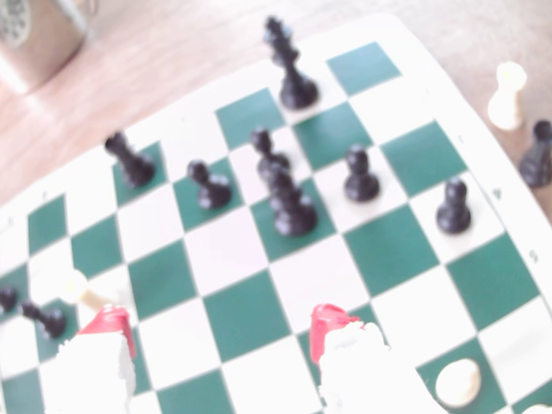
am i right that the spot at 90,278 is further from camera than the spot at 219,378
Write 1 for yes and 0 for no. 1
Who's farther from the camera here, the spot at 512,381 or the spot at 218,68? the spot at 218,68
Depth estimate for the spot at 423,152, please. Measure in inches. 9.7 in
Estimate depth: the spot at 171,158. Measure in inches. 11.6 in
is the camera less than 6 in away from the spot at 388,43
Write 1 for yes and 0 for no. 0
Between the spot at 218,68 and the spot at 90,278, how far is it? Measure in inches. 6.5 in
